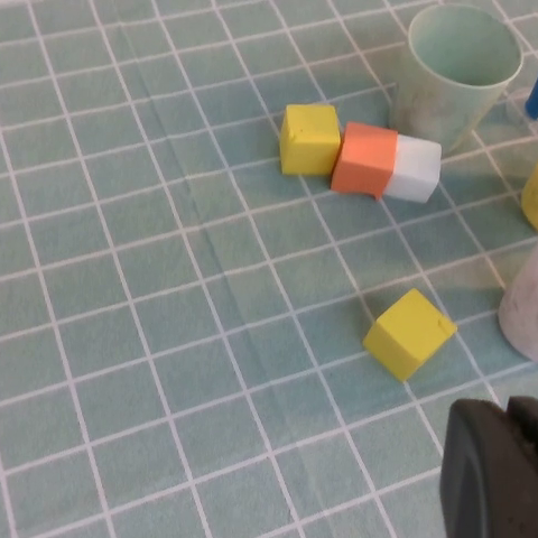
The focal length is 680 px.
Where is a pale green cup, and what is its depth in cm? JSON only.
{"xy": [461, 56], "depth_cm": 50.1}
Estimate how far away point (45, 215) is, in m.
0.463
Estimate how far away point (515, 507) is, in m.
0.081
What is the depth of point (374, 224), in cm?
47.5
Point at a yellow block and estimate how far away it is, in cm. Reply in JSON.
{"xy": [411, 330], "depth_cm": 39.7}
